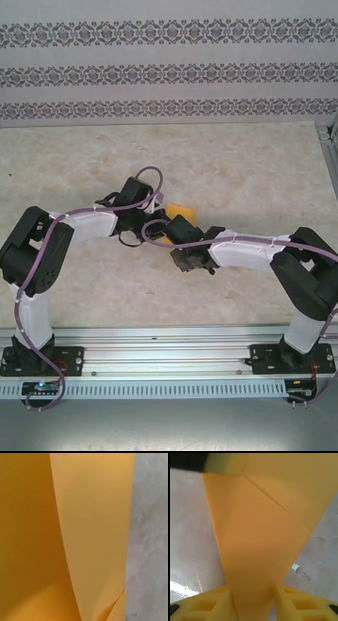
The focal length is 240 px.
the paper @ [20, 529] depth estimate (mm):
98
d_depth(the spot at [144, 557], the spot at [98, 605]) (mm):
31
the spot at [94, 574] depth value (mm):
132
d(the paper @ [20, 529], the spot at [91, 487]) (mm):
44
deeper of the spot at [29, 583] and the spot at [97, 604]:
spot at [97, 604]
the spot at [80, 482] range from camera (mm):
117
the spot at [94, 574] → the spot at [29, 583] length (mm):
41
